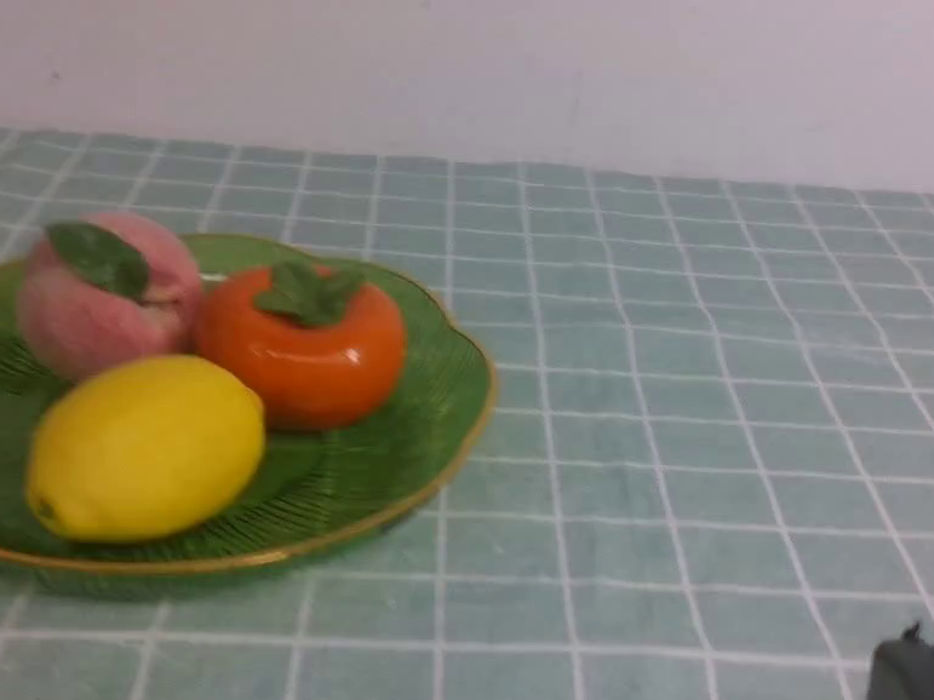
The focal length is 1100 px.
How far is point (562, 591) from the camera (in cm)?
41.2
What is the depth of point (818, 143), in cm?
76.2
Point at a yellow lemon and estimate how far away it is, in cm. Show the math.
Pixel: (149, 440)
Edges: (136, 361), (152, 536)
Size in pixels = √((152 − 136)² + (536 − 361)²) = 176 px
True size ≈ 6.3 cm
Depth = focal length × true size ÷ size in pixels = 1100 × 6.3 ÷ 176 = 39.4 cm
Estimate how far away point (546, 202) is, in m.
0.72
